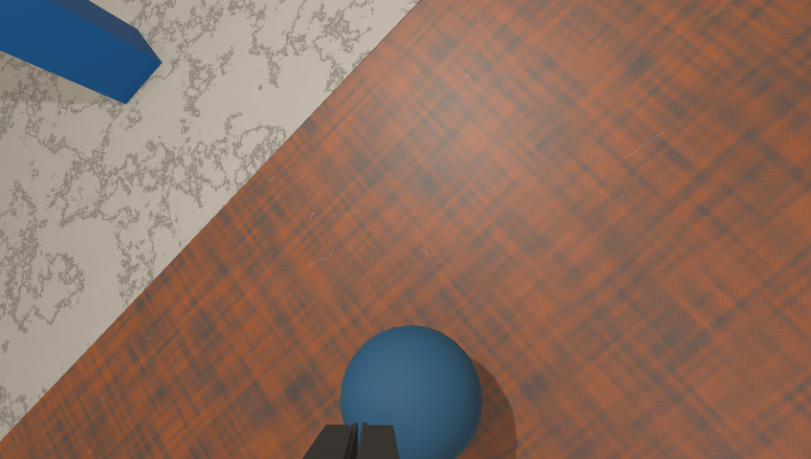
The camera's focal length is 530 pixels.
jaw tip to the ball distance:
0.087 metres
L/R offset from the gripper to the spot at (x=305, y=372):
0.043 metres to the left
the spot at (x=159, y=407) horizontal side vs hand:
left
the spot at (x=142, y=438) side-to-side offset from the jaws:
0.138 metres to the left
